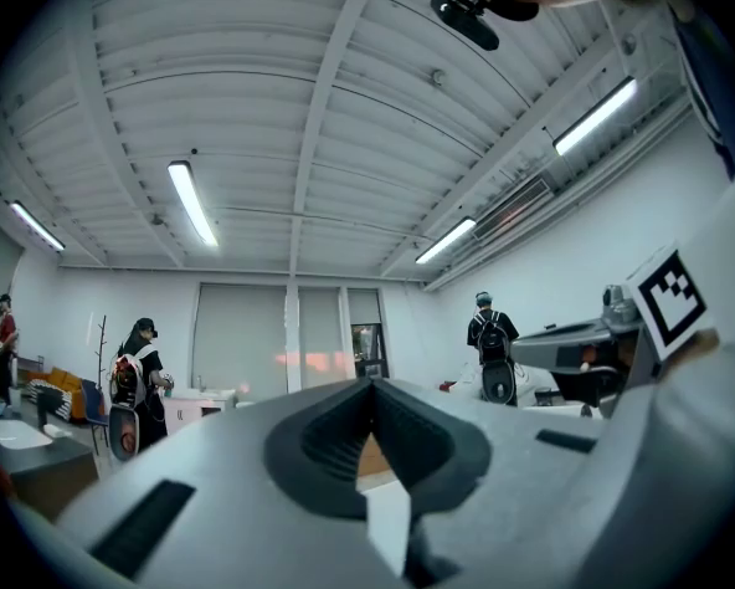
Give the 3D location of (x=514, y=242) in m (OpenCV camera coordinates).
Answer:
(2.486, -0.850, 2.604)

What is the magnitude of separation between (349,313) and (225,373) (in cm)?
232.8

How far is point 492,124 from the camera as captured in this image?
3.817 ft

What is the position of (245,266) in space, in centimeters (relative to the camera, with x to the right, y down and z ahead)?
(-201.9, -44.3, 277.4)

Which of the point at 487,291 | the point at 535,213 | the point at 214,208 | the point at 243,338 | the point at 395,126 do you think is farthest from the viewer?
the point at 487,291

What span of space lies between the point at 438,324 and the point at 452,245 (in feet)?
6.314

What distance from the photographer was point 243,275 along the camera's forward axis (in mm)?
2947

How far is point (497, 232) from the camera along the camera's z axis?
8.086 ft

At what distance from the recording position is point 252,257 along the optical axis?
9.276ft

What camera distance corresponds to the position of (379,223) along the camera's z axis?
2491 mm

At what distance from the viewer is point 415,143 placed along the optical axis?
1400 mm

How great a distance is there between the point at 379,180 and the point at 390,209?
0.495 meters

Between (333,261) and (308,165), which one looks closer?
(308,165)

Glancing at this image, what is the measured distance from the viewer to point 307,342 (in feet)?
10.271

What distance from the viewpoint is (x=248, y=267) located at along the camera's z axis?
110.10 inches

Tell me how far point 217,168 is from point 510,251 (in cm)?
420.3

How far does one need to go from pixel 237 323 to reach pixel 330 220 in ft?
7.581

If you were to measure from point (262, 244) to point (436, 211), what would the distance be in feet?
8.259

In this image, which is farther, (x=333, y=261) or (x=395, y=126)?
(x=333, y=261)

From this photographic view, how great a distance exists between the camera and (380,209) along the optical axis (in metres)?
2.232

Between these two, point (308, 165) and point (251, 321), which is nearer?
point (308, 165)

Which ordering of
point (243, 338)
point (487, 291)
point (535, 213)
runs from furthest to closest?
point (487, 291) → point (243, 338) → point (535, 213)

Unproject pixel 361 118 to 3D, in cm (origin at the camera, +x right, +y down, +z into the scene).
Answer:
(-5.4, -140.7, 115.4)
